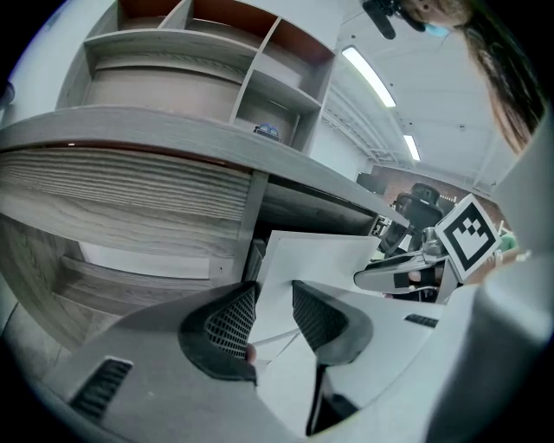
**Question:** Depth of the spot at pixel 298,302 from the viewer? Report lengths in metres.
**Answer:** 0.091 metres or so.

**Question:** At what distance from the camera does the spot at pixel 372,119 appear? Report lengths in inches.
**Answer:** Estimated at 89.5 inches.

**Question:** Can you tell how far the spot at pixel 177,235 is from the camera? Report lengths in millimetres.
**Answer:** Roughly 79 millimetres.

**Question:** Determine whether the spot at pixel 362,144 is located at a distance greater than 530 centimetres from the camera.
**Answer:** no

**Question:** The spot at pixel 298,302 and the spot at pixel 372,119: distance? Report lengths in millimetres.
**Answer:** roughly 4053 millimetres

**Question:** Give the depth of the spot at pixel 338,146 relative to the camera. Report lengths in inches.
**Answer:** 140.9 inches from the camera.

